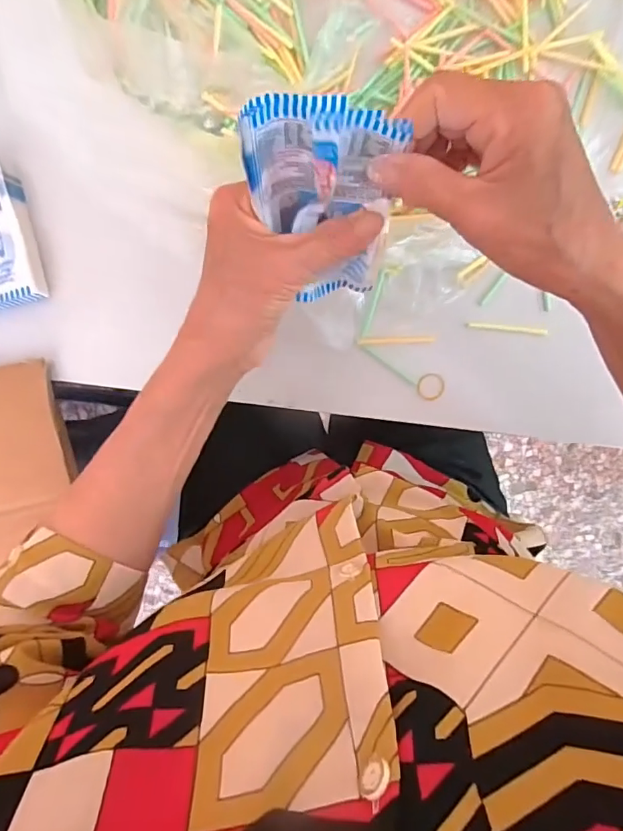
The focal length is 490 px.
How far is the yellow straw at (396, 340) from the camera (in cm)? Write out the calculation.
Opposite edges: (358, 341), (434, 339)
Physical span ≈ 5.8 cm
Span in pixels = √((434 − 358)² + (341 − 339)²) = 76 px
Depth = focal length × physical span ÷ span in pixels = 490 × 5.8 ÷ 76 = 37.4 cm
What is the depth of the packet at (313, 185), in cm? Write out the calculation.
Opposite edges: (313, 95), (313, 301)
Physical span ≈ 10.7 cm
Span in pixels = 301 − 95 = 206 px
Depth = focal length × physical span ÷ span in pixels = 490 × 10.7 ÷ 206 = 25.5 cm
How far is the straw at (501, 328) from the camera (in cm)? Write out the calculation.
Opposite edges: (466, 325), (548, 333)
Physical span ≈ 6.3 cm
Span in pixels = √((548 − 466)² + (333 − 325)²) = 82 px
Depth = focal length × physical span ÷ span in pixels = 490 × 6.3 ÷ 82 = 37.6 cm
